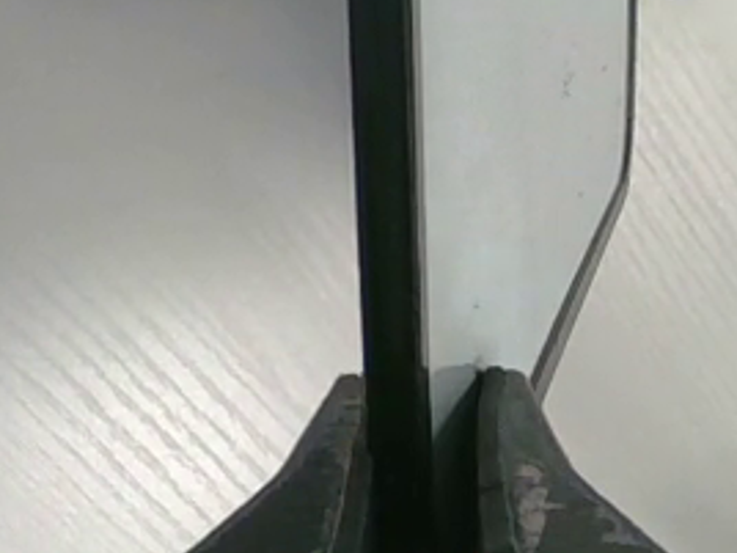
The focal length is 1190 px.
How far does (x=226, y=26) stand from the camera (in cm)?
28.6

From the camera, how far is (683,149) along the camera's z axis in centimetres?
33.0

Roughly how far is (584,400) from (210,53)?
0.14 meters

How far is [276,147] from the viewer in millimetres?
296

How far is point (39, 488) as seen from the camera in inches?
11.71

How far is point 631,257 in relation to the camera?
1.088 ft

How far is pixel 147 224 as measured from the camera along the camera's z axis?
11.45 inches

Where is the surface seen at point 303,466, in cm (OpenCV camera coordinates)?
(-0.6, 1.7, 11.1)

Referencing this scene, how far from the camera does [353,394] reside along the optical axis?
0.436ft

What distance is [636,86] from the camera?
0.32 meters

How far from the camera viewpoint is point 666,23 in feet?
1.05

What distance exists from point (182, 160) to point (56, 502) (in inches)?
3.53

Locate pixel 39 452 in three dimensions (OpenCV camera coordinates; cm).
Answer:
(-7.9, 4.3, 29.6)

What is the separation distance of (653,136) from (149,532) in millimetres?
171

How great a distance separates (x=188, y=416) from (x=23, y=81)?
91mm

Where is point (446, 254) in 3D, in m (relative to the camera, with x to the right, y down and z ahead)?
(0.008, -0.002, 0.120)
